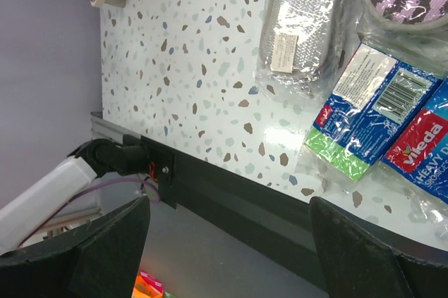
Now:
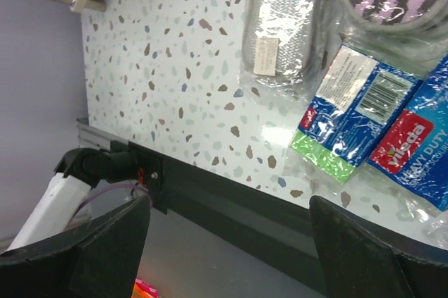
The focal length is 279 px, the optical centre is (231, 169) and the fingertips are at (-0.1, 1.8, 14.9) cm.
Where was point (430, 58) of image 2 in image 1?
out of view
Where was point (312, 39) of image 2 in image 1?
[331, 38]
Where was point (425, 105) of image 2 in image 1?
[444, 104]
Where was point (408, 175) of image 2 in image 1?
[423, 175]
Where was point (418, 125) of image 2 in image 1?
[436, 125]
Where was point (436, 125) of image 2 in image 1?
out of view
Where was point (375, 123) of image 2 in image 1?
[392, 122]
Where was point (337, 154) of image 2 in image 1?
[351, 152]
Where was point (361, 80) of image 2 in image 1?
[379, 78]
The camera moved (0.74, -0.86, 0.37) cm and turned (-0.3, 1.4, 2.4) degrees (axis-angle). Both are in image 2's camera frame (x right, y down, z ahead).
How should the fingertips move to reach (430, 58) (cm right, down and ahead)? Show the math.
Match in image 1: out of view, so can't triangulate
Estimated depth: about 23.3 cm
Right of the camera: about 16.9 cm
Down from the camera: about -9.4 cm
From the fingertips = (right, down, depth) - fingertips = (16.9, -9.4, 23.3) - (-0.1, 1.8, 14.9) = (17.0, -11.2, 8.4) cm
Would closing now pinch that exact spot? no
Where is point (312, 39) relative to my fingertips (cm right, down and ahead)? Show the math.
Match in image 1: (331, 38)
Lens distortion: small
Corrected for the turn = (331, 38) rotated by (0.3, -1.4, -2.4) degrees = (318, 33)
Disparity in x = 318 - 312 = 6 px, too small to triangulate
Estimated depth: about 28.0 cm
Right of the camera: about 8.2 cm
Down from the camera: about -13.2 cm
From the fingertips = (right, down, depth) - fingertips = (8.2, -13.2, 28.0) - (-0.1, 1.8, 14.9) = (8.3, -15.0, 13.1) cm
Would closing now pinch that exact spot? no
